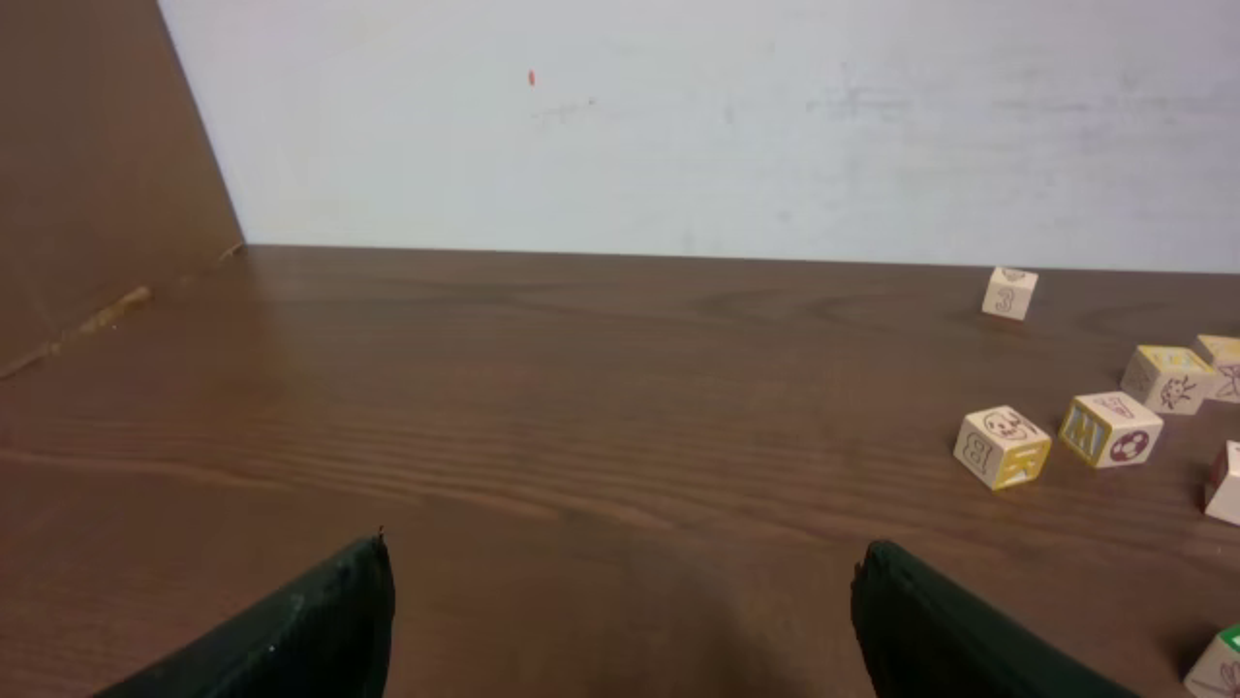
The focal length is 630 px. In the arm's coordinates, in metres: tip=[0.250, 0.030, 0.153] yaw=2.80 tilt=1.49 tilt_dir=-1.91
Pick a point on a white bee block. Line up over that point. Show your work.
White bee block: pixel (1000, 443)
Spot straight below the gripper: below the image
Offset right in the image ≈ 0.191 m
Offset up in the image ≈ 0.188 m
Image right, in the arm's axes = (cos(yaw), sin(yaw)) = (cos(2.80), sin(2.80)) = (-0.942, 0.335)
Image up, in the arm's axes = (-sin(yaw), cos(yaw)) = (-0.335, -0.942)
Move = offset right × image right + offset up × image up = 0.191 × (-0.942, 0.335) + 0.188 × (-0.335, -0.942) = (-0.243, -0.113) m
New position = tip + move = (0.250, 0.030) + (-0.243, -0.113) = (0.007, -0.083) m
Distance to move = √((-0.243)² + (-0.113)²) = 0.268 m
Lined up before the move (within 0.02 m)? 0.268 ≥ 0.02, so no
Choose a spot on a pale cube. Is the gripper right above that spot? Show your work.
Pale cube: pixel (1113, 427)
Spot straight below the gripper: below the image
Offset right in the image ≈ 0.255 m
Offset up in the image ≈ 0.198 m
Image right, in the arm's axes = (cos(yaw), sin(yaw)) = (cos(2.80), sin(2.80)) = (-0.942, 0.335)
Image up, in the arm's axes = (-sin(yaw), cos(yaw)) = (-0.335, -0.942)
Move = offset right × image right + offset up × image up = 0.255 × (-0.942, 0.335) + 0.198 × (-0.335, -0.942) = (-0.307, -0.101) m
New position = tip + move = (0.250, 0.030) + (-0.307, -0.101) = (-0.057, -0.071) m
Distance to move = √((-0.307)² + (-0.101)²) = 0.323 m
Lined up (within 0.02 m)? 0.323 ≥ 0.02, so no
